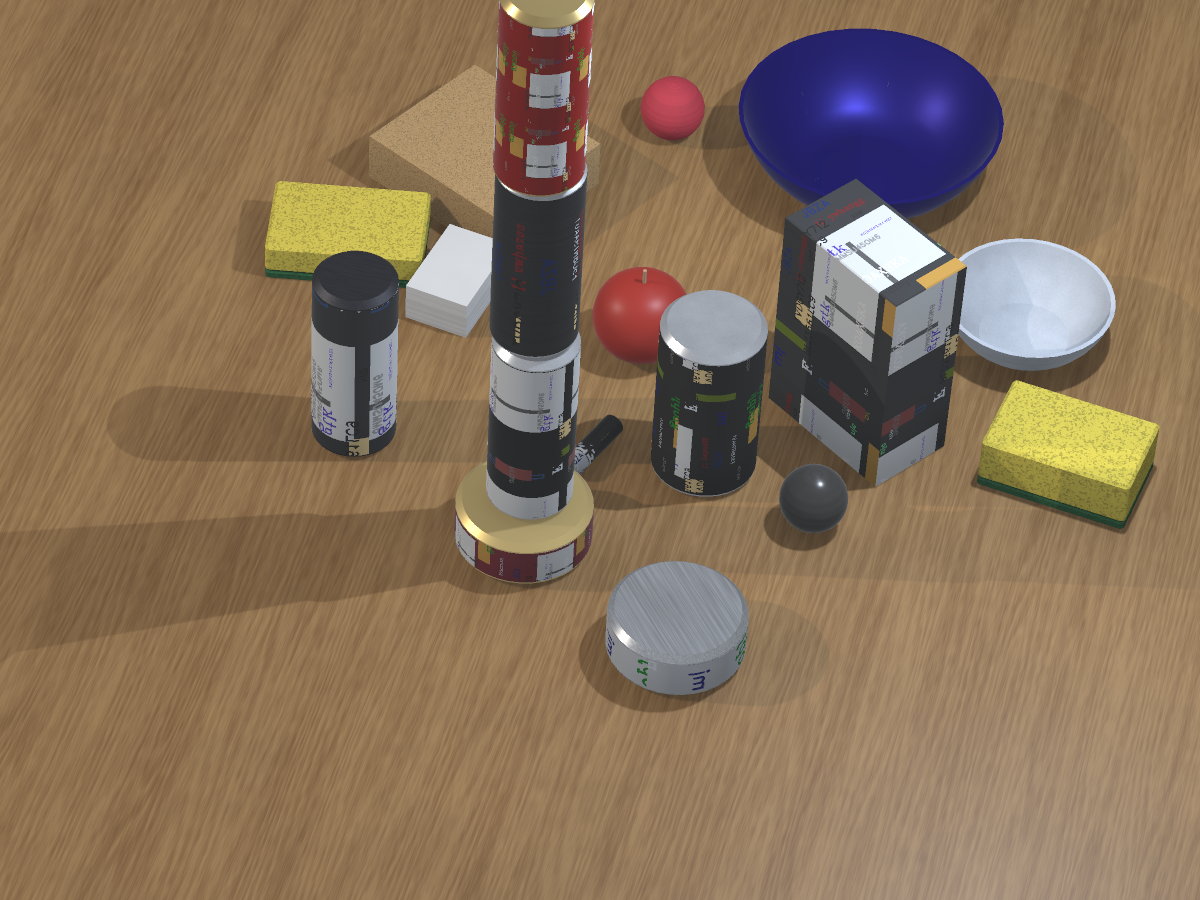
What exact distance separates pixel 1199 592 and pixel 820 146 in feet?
1.49

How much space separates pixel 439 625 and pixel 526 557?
0.07m

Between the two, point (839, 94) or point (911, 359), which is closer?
point (911, 359)

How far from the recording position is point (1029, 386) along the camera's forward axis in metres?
3.18

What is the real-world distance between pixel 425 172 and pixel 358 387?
9.26 inches

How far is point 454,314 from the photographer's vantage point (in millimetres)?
3234

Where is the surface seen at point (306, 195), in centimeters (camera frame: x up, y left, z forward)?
(16.5, 19.1, 329.3)

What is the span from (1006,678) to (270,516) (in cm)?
46.4

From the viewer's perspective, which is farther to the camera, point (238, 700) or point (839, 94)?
point (839, 94)

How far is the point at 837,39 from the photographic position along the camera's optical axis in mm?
3390

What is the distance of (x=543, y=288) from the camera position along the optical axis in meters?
2.94

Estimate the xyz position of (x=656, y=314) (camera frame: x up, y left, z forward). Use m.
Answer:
(0.085, -0.036, 3.194)

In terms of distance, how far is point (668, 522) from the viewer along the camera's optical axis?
3.13 meters

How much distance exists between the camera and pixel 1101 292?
3.26m

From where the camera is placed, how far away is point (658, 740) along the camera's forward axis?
118.42 inches

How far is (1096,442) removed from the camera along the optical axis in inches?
123.90

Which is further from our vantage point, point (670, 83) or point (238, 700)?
point (670, 83)
